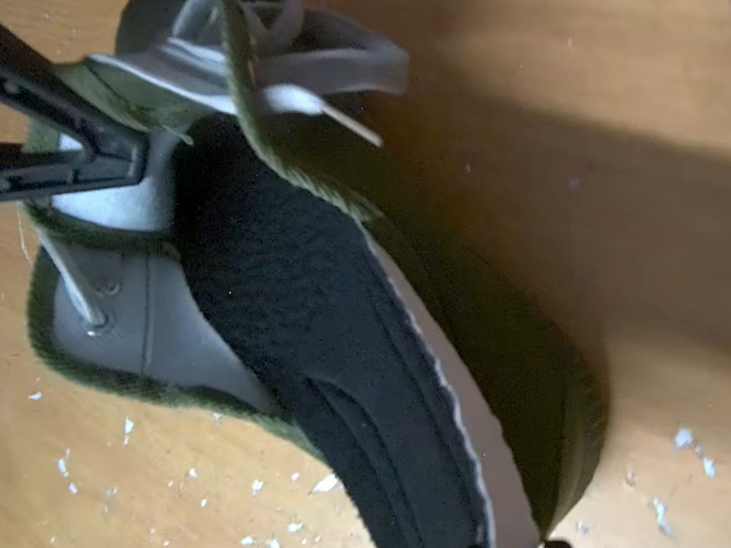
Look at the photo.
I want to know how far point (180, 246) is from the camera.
21.5 cm
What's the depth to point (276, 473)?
27.2 cm
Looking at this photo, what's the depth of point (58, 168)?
17.8 cm
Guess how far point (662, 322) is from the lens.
17.1 cm
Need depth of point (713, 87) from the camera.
16.7 cm
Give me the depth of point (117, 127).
17.6 cm
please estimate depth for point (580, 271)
19.1 cm
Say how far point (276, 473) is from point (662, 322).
18.2 cm
